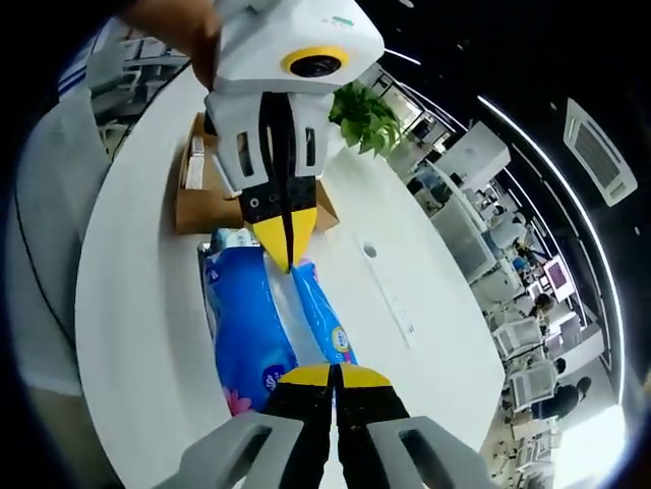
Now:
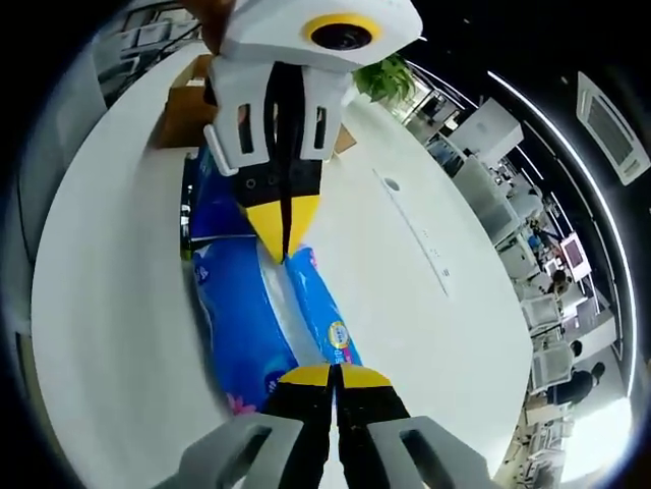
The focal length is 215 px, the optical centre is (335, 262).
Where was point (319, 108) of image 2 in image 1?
moved
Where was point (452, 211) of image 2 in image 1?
[426, 260]
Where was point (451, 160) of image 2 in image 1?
[438, 185]
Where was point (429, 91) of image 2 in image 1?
[420, 112]
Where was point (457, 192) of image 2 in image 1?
[435, 233]
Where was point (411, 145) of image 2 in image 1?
[394, 187]
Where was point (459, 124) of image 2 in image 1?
[447, 149]
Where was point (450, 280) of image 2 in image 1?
[413, 335]
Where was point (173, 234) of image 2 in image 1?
[203, 323]
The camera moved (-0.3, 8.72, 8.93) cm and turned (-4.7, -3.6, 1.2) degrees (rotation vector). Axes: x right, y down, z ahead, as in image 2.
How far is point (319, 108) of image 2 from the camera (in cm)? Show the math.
In image 1: it moved, so can't triangulate
Estimated depth ≈ 9.9 cm
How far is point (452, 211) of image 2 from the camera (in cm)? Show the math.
In image 1: (426, 260)
Lens distortion: too large to triangulate
Estimated depth ≈ 57.7 cm
